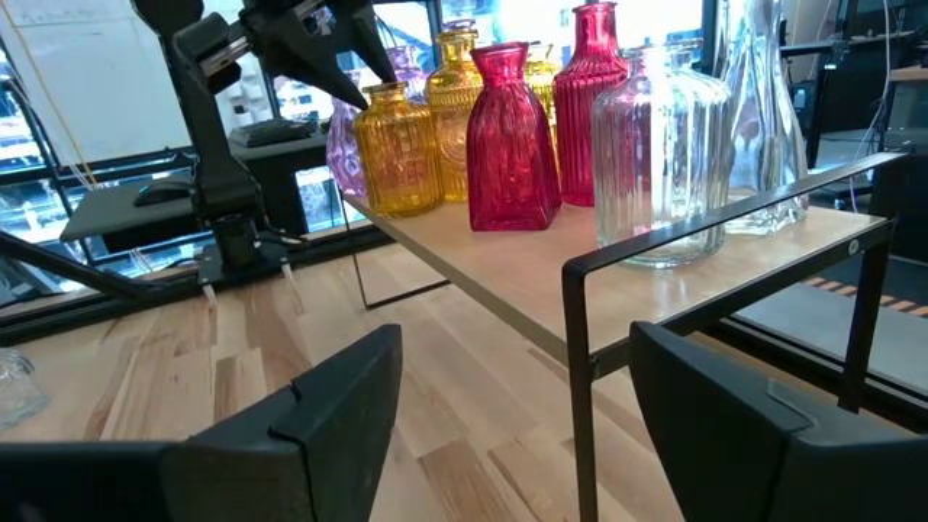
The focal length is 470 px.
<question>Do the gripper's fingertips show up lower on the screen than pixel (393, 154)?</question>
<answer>Yes.</answer>
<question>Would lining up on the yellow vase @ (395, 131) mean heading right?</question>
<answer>No.</answer>
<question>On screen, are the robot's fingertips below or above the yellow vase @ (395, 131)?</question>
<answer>In the frame, the robot's fingertips are below the yellow vase @ (395, 131).</answer>
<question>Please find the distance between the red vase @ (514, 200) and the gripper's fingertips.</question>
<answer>About 19.5 centimetres from the red vase @ (514, 200).</answer>
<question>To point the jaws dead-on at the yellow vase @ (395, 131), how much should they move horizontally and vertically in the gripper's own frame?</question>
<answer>Go 6.8 centimetres to the left and 2.5 centimetres up.</answer>
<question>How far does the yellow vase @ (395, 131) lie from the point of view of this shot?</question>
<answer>Around 34.4 centimetres.</answer>
